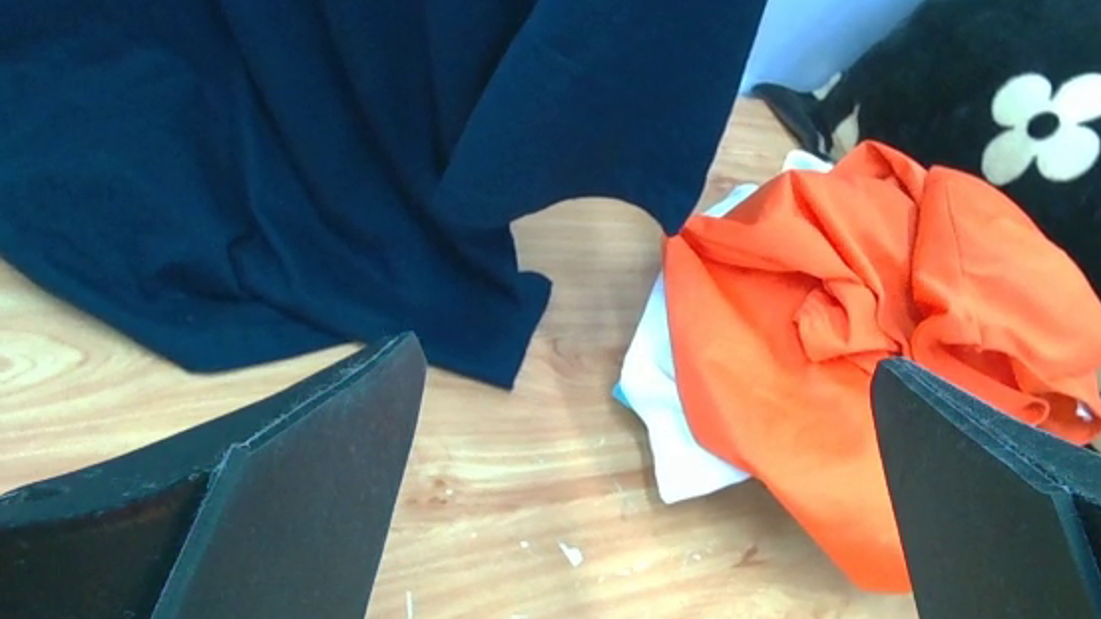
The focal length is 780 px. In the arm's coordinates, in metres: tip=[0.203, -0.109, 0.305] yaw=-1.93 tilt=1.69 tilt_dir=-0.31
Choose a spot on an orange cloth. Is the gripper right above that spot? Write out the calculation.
Orange cloth: at (857, 265)
Spot straight below the gripper: below the picture
Offset right in the picture ≈ 0.185 m
Offset up in the picture ≈ 0.247 m
Picture right, in the arm's axes = (cos(yaw), sin(yaw)) = (cos(-1.93), sin(-1.93)) = (-0.352, -0.936)
Picture up, in the arm's axes = (-sin(yaw), cos(yaw)) = (0.936, -0.352)
Move = offset right * picture right + offset up * picture up = 0.185 * (-0.352, -0.936) + 0.247 * (0.936, -0.352) = (0.166, -0.260) m
Goal = tip + move = (0.203, -0.109) + (0.166, -0.260) = (0.369, -0.369) m
Distance to move = sqrt(0.166^2 + (-0.260)^2) = 0.308 m
Lined up (within 0.02 m)? 0.308 >= 0.02, so no
